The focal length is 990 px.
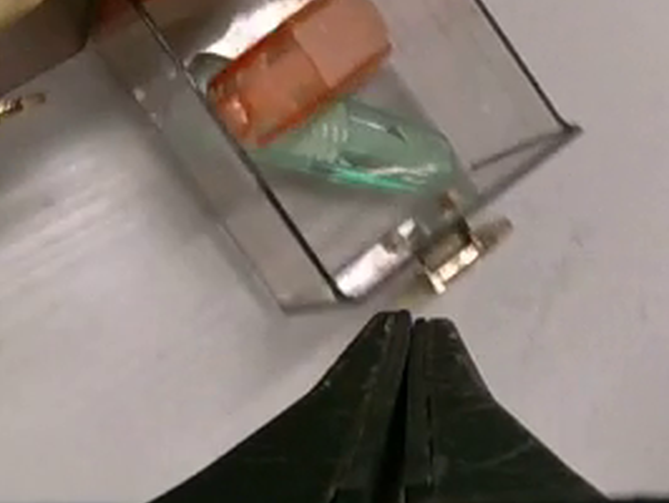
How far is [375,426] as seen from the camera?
0.100 metres

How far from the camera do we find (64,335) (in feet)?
0.920

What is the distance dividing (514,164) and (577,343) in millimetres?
63

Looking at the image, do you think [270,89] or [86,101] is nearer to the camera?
[270,89]

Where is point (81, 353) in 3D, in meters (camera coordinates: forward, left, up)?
(0.281, 0.069, -0.028)

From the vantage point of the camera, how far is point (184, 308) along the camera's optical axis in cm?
29.0

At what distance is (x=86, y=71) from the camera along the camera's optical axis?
0.954 feet

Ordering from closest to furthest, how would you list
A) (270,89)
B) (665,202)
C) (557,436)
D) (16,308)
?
(270,89)
(16,308)
(557,436)
(665,202)

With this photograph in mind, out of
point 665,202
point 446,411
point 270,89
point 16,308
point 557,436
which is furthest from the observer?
point 665,202

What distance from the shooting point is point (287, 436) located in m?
0.097

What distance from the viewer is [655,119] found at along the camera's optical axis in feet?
1.122

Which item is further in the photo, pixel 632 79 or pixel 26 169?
pixel 632 79

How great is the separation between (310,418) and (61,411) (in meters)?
0.192

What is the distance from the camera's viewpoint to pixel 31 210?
0.282 metres

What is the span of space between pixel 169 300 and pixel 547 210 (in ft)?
0.416

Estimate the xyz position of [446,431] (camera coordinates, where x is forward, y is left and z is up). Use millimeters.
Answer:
(96, -11, -17)

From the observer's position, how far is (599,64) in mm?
338

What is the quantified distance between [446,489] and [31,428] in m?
0.215

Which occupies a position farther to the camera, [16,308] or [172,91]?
[16,308]

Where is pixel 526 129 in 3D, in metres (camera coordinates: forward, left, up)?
(0.326, -0.065, 0.041)

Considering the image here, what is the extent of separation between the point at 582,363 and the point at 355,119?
11.0 centimetres

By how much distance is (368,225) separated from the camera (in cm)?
30.8

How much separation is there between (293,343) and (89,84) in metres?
0.095
